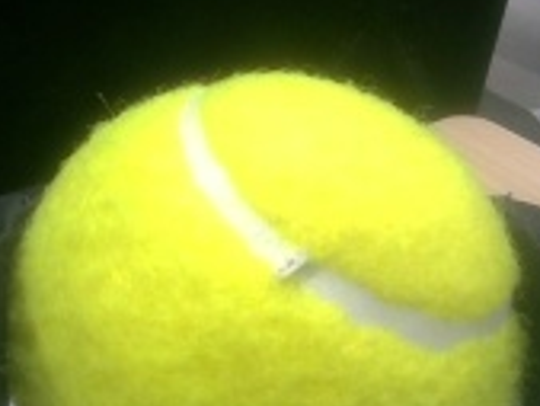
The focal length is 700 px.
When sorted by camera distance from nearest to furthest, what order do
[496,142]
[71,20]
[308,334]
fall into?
1. [308,334]
2. [496,142]
3. [71,20]

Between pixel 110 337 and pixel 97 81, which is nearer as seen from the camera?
pixel 110 337

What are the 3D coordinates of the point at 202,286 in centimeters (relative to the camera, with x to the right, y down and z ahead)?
(-0.7, 0.8, 7.0)

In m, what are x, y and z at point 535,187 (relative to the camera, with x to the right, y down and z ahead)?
(0.163, -0.010, 0.452)

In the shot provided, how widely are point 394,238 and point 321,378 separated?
0.054 feet

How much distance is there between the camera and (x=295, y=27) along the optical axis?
1355 mm

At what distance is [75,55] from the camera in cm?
113.7

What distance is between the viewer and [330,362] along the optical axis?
71mm

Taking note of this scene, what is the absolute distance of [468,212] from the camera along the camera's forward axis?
0.273 feet

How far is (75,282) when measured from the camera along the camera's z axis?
0.075 m

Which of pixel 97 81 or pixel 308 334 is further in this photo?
pixel 97 81

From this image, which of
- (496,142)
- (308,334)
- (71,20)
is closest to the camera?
(308,334)

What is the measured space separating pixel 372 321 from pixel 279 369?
11mm

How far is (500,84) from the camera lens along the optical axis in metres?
2.000

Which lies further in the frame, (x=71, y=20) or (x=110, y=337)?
(x=71, y=20)

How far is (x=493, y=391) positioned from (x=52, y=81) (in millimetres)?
1152

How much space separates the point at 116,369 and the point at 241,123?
30 mm

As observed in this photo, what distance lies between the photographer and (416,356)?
0.248ft

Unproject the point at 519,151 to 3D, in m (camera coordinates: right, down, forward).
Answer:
(0.165, -0.035, 0.487)

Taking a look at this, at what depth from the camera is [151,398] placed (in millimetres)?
71

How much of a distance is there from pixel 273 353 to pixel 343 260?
12mm

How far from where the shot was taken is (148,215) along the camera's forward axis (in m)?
0.073
